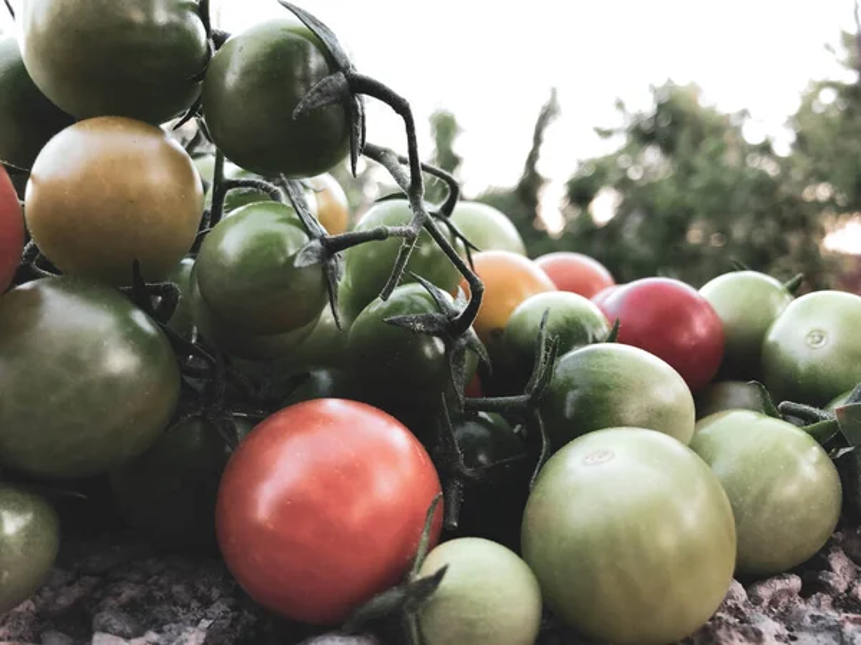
the depth at the ripening orange tomato at 504,288? Measure in centimeters. No need to be exact. Write numbers in words.

twenty-seven centimetres

Work out how far the dark red tomato at 325,508 is from the camera's viewpoint. Measure in centimeters. No need to be exact. Write numbers in words.

twenty centimetres

Is the surface at 805,393 farther from the camera than the surface at 86,178, or is it the other way around?

the surface at 805,393

How far away does the surface at 178,73 sit from the point where this was shot? Measure in centimeters. No need to be exact. Write numbers in words.

twenty-one centimetres

Need depth of the surface at 670,496 from the camera. Measure in centimeters. No need to be exact. Write numbers in words.

nineteen centimetres

Estimate the true distance between the ripening orange tomato at 504,288 and the dark red tomato at 325,508. Measure in centimeters. No need to be exact. Write numbers in words.

nine centimetres

